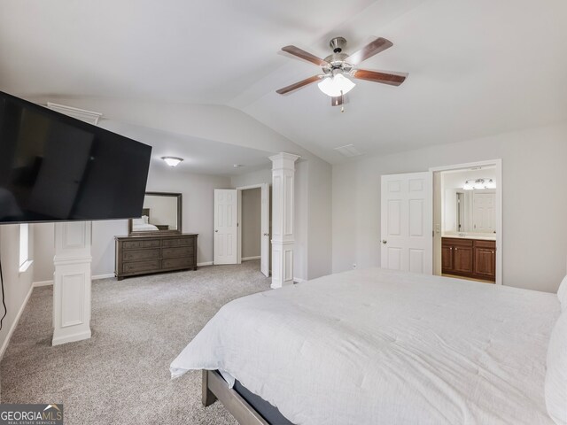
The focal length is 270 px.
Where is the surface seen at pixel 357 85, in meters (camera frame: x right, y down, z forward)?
(0.82, -1.41, 3.03)

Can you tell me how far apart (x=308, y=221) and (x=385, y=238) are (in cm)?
130

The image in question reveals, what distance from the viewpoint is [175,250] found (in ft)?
18.9

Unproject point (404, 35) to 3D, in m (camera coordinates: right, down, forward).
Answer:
(1.01, -1.48, 2.30)

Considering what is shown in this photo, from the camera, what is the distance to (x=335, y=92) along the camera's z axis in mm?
2221

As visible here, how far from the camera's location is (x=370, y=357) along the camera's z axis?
1.08 m

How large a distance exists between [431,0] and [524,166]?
2372 mm

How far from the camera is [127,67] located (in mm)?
2320

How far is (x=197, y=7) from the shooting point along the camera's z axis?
1749 mm

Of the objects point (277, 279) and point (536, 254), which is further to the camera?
point (277, 279)

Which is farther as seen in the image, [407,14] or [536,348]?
[407,14]

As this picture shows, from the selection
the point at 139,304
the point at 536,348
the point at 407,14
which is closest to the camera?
the point at 536,348

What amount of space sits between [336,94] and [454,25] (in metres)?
1.03

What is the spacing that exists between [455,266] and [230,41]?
5296 mm

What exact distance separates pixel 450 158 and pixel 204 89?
11.0 ft

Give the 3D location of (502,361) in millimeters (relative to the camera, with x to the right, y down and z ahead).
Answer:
(853, 581, 1066)

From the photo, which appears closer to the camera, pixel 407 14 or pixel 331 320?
pixel 331 320

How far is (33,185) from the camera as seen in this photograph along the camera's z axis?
5.25ft

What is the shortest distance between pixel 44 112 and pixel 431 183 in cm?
426

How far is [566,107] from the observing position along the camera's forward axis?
9.08 feet

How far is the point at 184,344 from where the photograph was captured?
2.60 meters

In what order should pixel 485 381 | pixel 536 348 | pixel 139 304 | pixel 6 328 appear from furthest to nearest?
pixel 139 304, pixel 6 328, pixel 536 348, pixel 485 381

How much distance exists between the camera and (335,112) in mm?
3598
